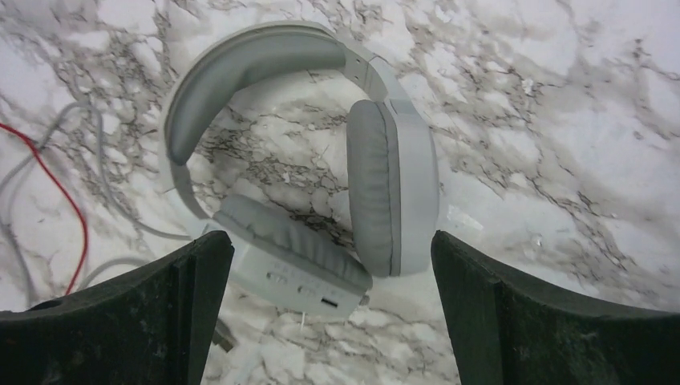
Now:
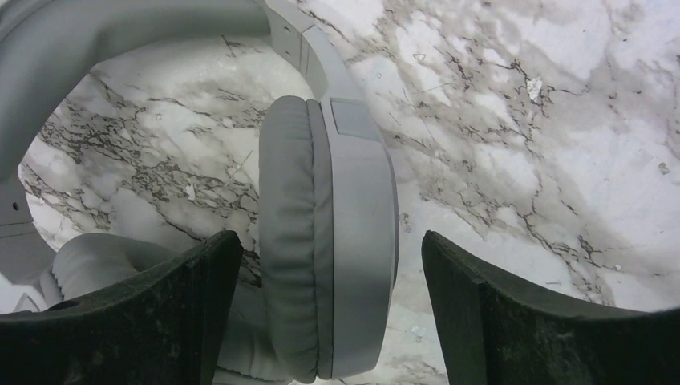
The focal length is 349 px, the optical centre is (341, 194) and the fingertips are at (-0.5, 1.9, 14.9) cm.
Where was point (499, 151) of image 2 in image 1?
[507, 132]
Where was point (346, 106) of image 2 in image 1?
[402, 104]
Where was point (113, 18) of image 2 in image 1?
[253, 61]
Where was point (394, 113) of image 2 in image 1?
[427, 111]
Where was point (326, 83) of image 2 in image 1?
[386, 90]
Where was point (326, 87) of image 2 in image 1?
[386, 93]
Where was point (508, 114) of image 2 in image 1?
[510, 105]
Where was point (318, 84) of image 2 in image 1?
[378, 93]
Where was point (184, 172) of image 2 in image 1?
[282, 163]
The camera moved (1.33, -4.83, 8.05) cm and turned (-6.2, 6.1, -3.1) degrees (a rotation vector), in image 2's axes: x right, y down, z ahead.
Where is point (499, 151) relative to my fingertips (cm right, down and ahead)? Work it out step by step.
Match in image 1: (507, 132)
Lens distortion: small
With the camera's turn undone = (507, 132) rotated by (6.2, -6.1, 3.1) degrees = (471, 104)
Shift in y = 104 - 151 = -47 px
Pixels from centre = 104 - 194 = -90 px
Depth = (focal length * move down - pixels from centre * move ahead) / shift = (349 * (-4.83) - (-90) * 8.05) / (-47) = (-1685.67 - (-724.5)) / (-47) = -961.17 / (-47) = 20.5 cm
Right of the camera = (x - centre x) * depth / focal length = (499 - 341) * 20.5 / 349 = 9.3 cm
Down from the camera = (y - centre y) * depth / focal length = (151 - 194) * 20.5 / 349 = -2.5 cm
From the fingertips = (right, down, depth) - fingertips = (9.3, -2.5, 20.5) - (-0.5, 1.9, 14.9) = (9.8, -4.4, 5.6) cm
Between the fingers? no
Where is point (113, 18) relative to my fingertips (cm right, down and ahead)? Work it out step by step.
Match in image 1: (253, 61)
Lens distortion: small
With the camera's turn undone = (253, 61) rotated by (6.2, -6.1, 3.1) degrees = (216, 4)
Shift in x = 216 - 113 = 103 px
Pixels from centre = 216 - 341 = -125 px
Depth = (focal length * move right - pixels from centre * move ahead) / shift = (349 * 1.33 - (-125) * 8.05) / 103 = (464.17 - (-1006.25)) / 103 = 1470.42 / 103 = 14.3 cm
Right of the camera ≈ -9.5 cm
Down from the camera ≈ -7.4 cm
From the fingertips = (right, down, depth) - fingertips = (-9.5, -7.4, 14.3) - (-0.5, 1.9, 14.9) = (-9.0, -9.3, -0.6) cm
Between the fingers? no
